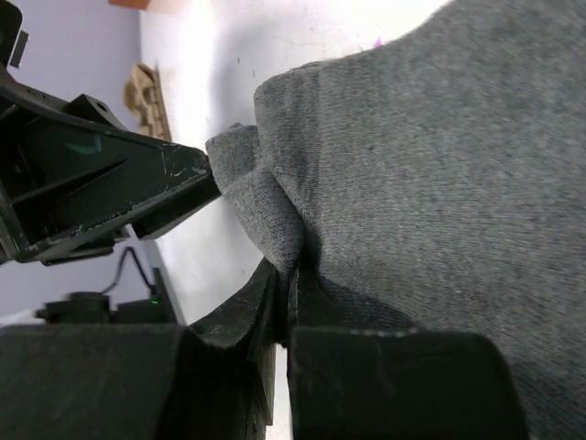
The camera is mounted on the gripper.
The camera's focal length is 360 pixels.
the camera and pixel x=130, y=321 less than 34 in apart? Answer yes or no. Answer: Yes.
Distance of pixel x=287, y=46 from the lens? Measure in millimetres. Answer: 154 mm.
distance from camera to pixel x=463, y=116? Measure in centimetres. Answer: 7.8 cm.
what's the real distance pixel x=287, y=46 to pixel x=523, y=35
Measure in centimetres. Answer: 10.7 cm.
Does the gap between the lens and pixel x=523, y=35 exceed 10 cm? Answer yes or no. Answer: No.
